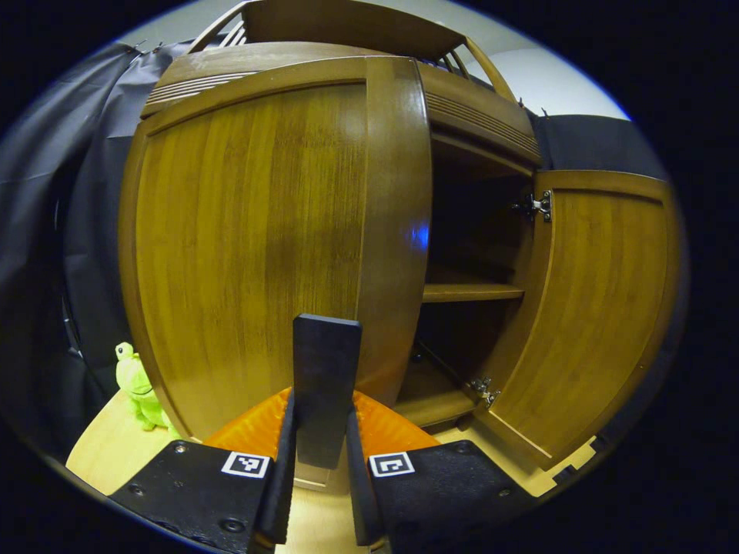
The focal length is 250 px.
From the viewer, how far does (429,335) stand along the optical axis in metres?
0.637

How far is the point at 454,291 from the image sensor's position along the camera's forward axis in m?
0.300

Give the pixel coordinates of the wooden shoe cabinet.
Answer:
(484, 115)

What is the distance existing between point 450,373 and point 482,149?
504 mm

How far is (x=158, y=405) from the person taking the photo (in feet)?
0.853

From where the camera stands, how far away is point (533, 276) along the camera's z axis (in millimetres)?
319

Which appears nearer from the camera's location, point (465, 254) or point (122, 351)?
point (122, 351)

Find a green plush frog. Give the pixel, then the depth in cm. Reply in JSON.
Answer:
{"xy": [137, 385], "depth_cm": 23.4}

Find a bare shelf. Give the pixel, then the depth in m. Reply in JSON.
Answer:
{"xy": [472, 293], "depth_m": 0.299}

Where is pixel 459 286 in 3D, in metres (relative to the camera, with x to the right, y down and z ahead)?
(0.128, 0.015, 0.330)

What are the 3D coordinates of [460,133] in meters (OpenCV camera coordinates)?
(0.117, -0.187, 0.230)

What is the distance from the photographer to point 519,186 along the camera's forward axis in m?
0.323

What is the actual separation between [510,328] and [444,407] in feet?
0.707

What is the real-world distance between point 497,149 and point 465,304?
35.7 centimetres

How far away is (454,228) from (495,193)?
0.153 m

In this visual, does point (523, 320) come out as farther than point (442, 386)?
No

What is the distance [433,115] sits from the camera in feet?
0.688

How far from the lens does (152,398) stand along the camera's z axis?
0.819ft

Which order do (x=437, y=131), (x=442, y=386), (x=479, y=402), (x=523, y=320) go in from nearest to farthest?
1. (x=437, y=131)
2. (x=523, y=320)
3. (x=479, y=402)
4. (x=442, y=386)

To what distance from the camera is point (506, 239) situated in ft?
1.234
